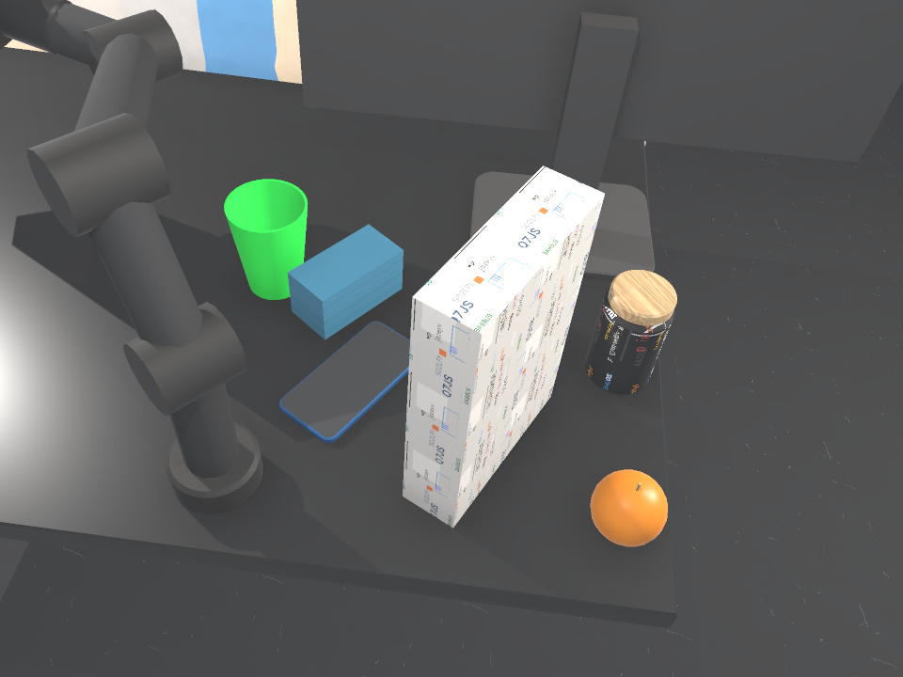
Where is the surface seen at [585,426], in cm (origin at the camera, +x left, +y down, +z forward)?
(-13.4, 8.8, 83.3)

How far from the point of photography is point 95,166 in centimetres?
53.8

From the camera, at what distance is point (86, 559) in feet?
4.574

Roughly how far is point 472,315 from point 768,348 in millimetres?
1430

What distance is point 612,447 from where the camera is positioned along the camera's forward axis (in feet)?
2.688

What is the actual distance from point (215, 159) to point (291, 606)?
0.734m

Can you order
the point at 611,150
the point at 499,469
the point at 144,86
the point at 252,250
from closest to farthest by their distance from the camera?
the point at 144,86
the point at 499,469
the point at 252,250
the point at 611,150

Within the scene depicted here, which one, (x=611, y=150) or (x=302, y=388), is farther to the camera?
(x=611, y=150)

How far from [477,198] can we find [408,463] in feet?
1.410

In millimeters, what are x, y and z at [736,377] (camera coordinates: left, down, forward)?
(-601, 82, 1755)

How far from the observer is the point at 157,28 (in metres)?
0.771

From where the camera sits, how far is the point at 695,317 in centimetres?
186.1

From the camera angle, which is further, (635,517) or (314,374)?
(314,374)

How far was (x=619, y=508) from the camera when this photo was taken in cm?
71.1

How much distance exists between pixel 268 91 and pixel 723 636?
1123 mm

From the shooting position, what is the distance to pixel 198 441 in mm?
683

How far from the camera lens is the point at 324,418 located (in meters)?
0.807
